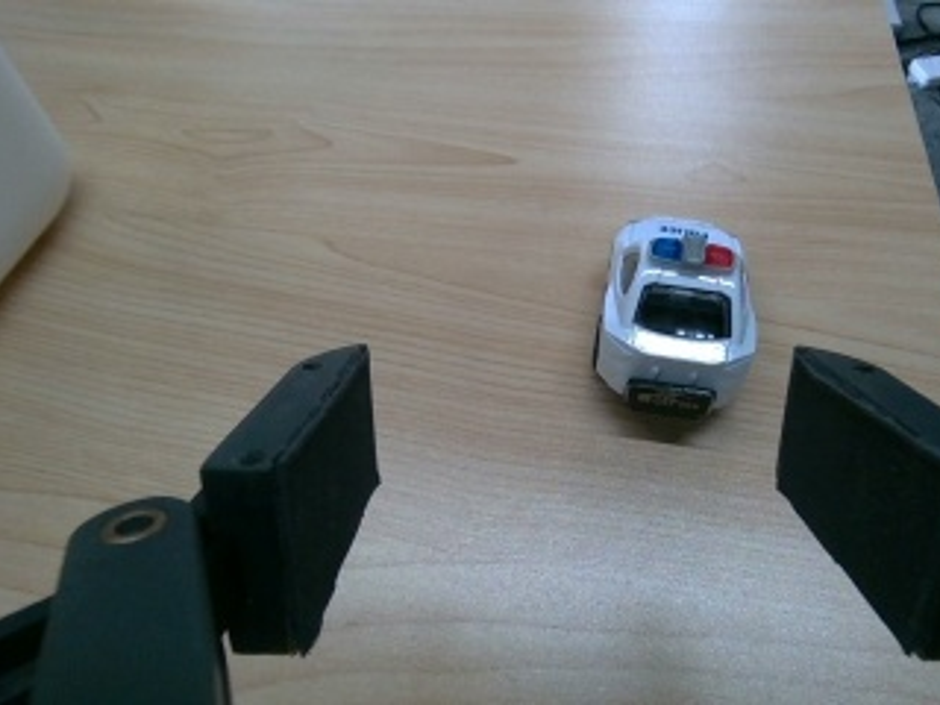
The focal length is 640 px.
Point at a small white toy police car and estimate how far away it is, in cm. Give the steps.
Position in the image: (677, 321)
Opposite edges: (605, 303), (757, 333)
Apparent size = sqrt((757 - 605)**2 + (333 - 303)**2) = 155 px
Real size ~ 4.0 cm
Distance = focal length * real size / apparent size = 640 * 4.0 / 155 = 16.5 cm
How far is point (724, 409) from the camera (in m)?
0.18
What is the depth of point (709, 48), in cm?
27.9
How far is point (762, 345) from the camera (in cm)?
19.1
